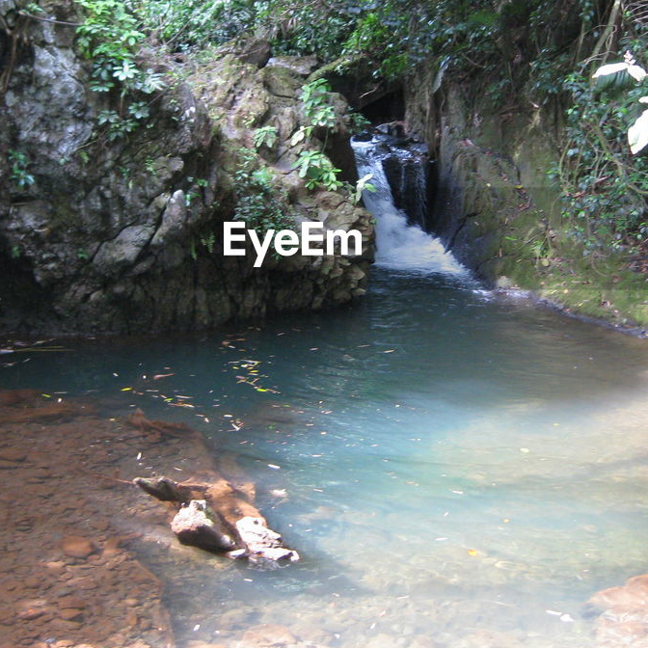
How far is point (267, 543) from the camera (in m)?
5.074
